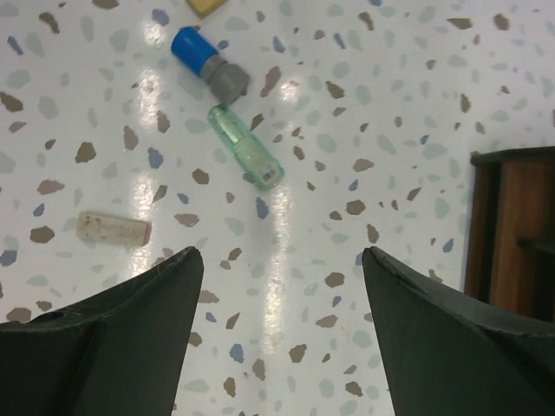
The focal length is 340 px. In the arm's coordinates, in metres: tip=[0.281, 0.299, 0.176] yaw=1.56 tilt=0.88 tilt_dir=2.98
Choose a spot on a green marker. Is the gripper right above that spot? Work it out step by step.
Green marker: pixel (258, 164)
Spot straight below the gripper: (252, 230)
Gap right in the picture ≈ 0.005 m
Gap up in the picture ≈ 0.058 m
Picture right, in the arm's axes = (cos(yaw), sin(yaw)) = (cos(1.56), sin(1.56)) = (0.011, 1.000)
Picture up, in the arm's axes = (-sin(yaw), cos(yaw)) = (-1.000, 0.011)
Move = gap right × picture right + gap up × picture up = 0.005 × (0.011, 1.000) + 0.058 × (-1.000, 0.011) = (-0.058, 0.006) m
New position = tip + move = (0.281, 0.299) + (-0.058, 0.006) = (0.223, 0.305) m
Length of the move = √((-0.058)² + 0.006²) = 0.058 m
Lined up (within 0.02 m)? 0.058 ≥ 0.02, so no
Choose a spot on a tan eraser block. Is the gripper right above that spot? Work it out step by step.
Tan eraser block: pixel (99, 227)
Spot straight below the gripper: (252, 230)
Gap right in the picture ≈ -0.127 m
Gap up in the picture ≈ 0.005 m
Picture right, in the arm's axes = (cos(yaw), sin(yaw)) = (cos(1.56), sin(1.56)) = (0.011, 1.000)
Picture up, in the arm's axes = (-sin(yaw), cos(yaw)) = (-1.000, 0.011)
Move = gap right × picture right + gap up × picture up = -0.127 × (0.011, 1.000) + 0.005 × (-1.000, 0.011) = (-0.006, -0.127) m
New position = tip + move = (0.281, 0.299) + (-0.006, -0.127) = (0.275, 0.172) m
Length of the move = √((-0.006)² + (-0.127)²) = 0.127 m
Lined up (within 0.02 m)? 0.127 ≥ 0.02, so no
